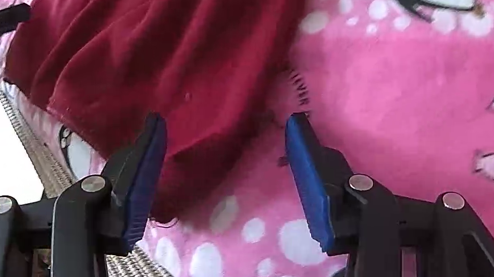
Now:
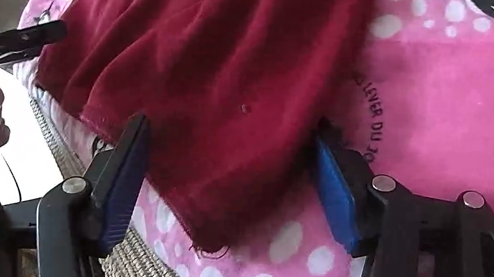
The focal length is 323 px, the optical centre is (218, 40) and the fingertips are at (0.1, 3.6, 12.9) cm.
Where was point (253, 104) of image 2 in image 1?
[193, 93]
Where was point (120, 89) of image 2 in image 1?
[81, 83]
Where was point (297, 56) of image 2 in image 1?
[233, 51]
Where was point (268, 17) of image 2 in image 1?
[209, 15]
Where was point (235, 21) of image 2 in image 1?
[180, 18]
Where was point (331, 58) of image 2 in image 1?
[264, 53]
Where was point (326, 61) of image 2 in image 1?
[260, 56]
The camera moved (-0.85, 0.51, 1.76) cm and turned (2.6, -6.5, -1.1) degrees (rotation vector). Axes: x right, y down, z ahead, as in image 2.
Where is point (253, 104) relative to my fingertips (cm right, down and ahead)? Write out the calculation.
Same point in image 1: (193, 93)
Lens distortion: small
With the camera's turn undone = (193, 93) rotated by (-2.6, 6.5, 1.1) degrees = (228, 108)
Parallax in x = 228 - 253 = -25 px
Pixels from centre = 228 - 218 = 10 px
Depth = (focal length × move right - pixels from centre × move ahead) / parallax = (323 × (-0.85) - 10 × 1.76) / (-25) = (-274.55 - 17.6) / (-25) = -292.15 / (-25) = 11.7 cm
Right of the camera = (x - centre x) × depth / focal length = (253 - 218) × 11.7 / 323 = 1.3 cm
Down from the camera = (y - centre y) × depth / focal length = (104 - 40) × 11.7 / 323 = 2.3 cm
From the fingertips = (right, down, depth) - fingertips = (1.3, 2.3, 11.7) - (0.1, 3.6, 12.9) = (1.2, -1.3, -1.2) cm
Would closing now pinch that exact spot? maybe
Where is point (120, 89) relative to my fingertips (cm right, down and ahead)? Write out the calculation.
Same point in image 1: (81, 83)
Lens distortion: too large to triangulate
Depth by eye ≈ 16.3 cm
Right of the camera ≈ -5.1 cm
Down from the camera ≈ 2.6 cm
From the fingertips = (right, down, depth) - fingertips = (-5.1, 2.6, 16.3) - (0.1, 3.6, 12.9) = (-5.2, -1.0, 3.4) cm
Would closing now pinch that exact spot? no
